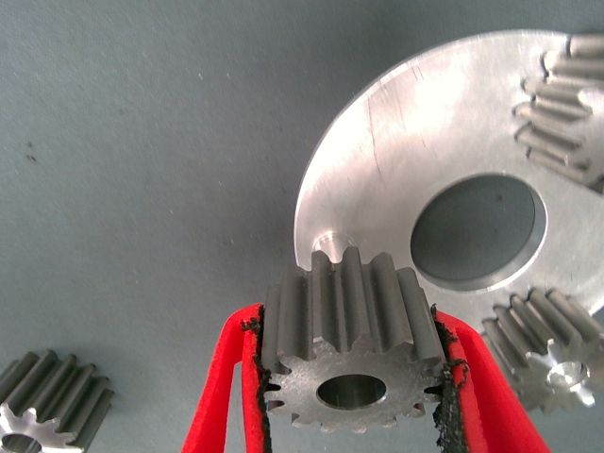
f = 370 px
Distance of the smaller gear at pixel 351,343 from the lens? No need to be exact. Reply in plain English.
The distance from the camera to the smaller gear at pixel 351,343 comes out to 0.07m.
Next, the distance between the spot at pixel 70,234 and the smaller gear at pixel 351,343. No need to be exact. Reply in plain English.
The Euclidean distance from the spot at pixel 70,234 to the smaller gear at pixel 351,343 measures 0.13m.
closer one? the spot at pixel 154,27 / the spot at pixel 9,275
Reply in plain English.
Of the spot at pixel 154,27 and the spot at pixel 9,275, nearest the camera position is the spot at pixel 154,27.
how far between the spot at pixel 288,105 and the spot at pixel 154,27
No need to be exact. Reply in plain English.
From the spot at pixel 288,105 to the spot at pixel 154,27 it is 0.05m.
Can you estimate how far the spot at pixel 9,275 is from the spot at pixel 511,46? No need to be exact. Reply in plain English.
A straight line from the spot at pixel 511,46 to the spot at pixel 9,275 would be 0.21m long.
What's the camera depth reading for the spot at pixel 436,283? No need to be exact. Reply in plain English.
From the look of it, the spot at pixel 436,283 is 0.16m from the camera.
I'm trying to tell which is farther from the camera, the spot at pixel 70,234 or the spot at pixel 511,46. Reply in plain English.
Of the pair the spot at pixel 70,234 and the spot at pixel 511,46, the one farther out is the spot at pixel 70,234.
